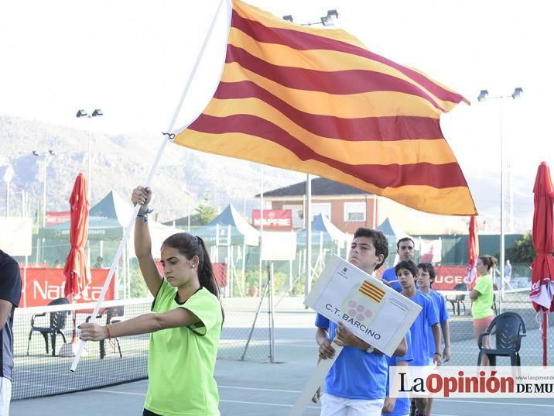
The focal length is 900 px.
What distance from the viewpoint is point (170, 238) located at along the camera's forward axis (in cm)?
508

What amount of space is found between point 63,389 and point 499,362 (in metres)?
8.29

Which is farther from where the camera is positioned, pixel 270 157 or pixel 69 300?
pixel 69 300

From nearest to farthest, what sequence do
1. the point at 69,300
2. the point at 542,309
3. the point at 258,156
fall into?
the point at 258,156
the point at 542,309
the point at 69,300

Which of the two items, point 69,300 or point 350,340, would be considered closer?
point 350,340

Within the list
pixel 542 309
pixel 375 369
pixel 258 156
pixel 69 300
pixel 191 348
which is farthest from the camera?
pixel 69 300

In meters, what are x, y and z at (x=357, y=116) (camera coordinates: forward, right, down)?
(7.50, 0.67, -0.76)

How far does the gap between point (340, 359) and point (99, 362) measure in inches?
405

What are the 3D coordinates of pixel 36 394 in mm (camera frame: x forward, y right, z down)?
(12409, -3283, 2548)

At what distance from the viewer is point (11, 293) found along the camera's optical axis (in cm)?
536

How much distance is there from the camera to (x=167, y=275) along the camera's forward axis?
5.07m

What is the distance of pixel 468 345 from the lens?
20451mm

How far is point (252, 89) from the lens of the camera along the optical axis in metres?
7.41

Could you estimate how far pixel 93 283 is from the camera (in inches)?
909

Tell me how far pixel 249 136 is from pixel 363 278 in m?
2.32

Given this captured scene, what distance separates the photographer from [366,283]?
17.2 feet

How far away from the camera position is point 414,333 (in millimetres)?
8759

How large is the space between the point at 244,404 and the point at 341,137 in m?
5.78

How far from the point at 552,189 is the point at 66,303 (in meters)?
9.08

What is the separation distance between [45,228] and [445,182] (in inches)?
1509

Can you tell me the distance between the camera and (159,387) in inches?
199

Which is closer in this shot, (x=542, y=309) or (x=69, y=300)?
(x=542, y=309)

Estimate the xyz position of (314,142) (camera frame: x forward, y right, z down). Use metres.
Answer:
(7.45, 0.31, -0.54)
